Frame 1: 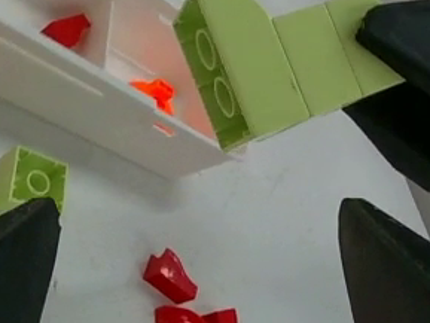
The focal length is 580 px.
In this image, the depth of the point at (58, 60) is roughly 29.6 cm.
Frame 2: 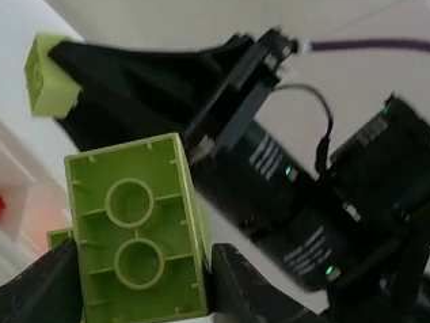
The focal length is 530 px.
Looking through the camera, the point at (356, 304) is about 30.7 cm away.
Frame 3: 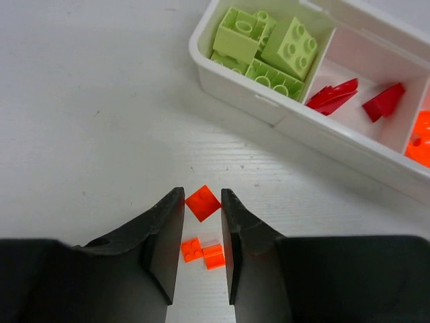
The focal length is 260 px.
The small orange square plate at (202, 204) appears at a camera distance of 15.3 cm.
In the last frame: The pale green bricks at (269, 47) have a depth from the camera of 20.3 cm.
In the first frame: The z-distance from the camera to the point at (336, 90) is 17.6 cm.
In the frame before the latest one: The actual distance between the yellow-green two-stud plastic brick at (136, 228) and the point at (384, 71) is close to 84.6 cm.
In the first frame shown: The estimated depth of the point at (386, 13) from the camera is 17.9 cm.
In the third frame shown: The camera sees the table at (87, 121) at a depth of 22.0 cm.
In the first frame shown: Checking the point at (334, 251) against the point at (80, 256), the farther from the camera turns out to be the point at (334, 251).
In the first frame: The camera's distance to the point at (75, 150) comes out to 35.9 cm.
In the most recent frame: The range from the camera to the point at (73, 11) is 23.0 cm.
